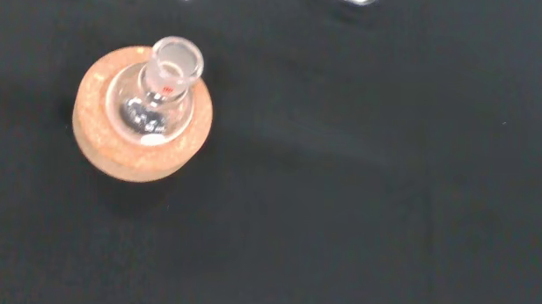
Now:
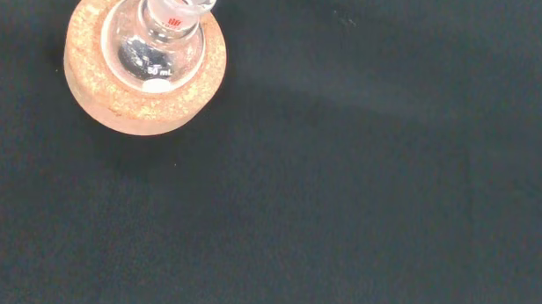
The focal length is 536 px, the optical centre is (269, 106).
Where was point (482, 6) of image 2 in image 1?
[440, 61]
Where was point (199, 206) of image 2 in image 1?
[188, 243]
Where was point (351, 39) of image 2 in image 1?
[322, 93]
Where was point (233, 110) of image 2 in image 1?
[218, 158]
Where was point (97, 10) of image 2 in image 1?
[102, 77]
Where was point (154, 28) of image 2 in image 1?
[150, 92]
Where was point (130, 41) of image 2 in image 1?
[130, 103]
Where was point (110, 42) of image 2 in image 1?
[113, 104]
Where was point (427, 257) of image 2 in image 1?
[392, 287]
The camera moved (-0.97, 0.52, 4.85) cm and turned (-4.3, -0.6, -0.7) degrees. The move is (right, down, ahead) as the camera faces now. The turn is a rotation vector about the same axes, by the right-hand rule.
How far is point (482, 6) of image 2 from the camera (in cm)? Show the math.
Match in image 1: (440, 61)
Lens distortion: small
With the camera's turn undone = (440, 61) rotated by (4.3, 0.6, 0.7) degrees = (449, 22)
Parallax in x = 449 - 482 = -33 px
Pixels from centre = 449 - 269 = 180 px
Depth = (focal length * move right - pixels from centre * move ahead) / parallax = (536 * (-0.97) - 180 * 4.85) / (-33) = (-519.92 - 873) / (-33) = -1392.92 / (-33) = 42.2 cm
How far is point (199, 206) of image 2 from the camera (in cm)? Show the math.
Match in image 1: (188, 243)
Lens distortion: small
With the camera's turn undone = (188, 243) rotated by (4.3, 0.6, 0.7) degrees = (194, 200)
Parallax in y = 200 - 206 = -6 px, too small to triangulate
Depth by eye: about 28.5 cm
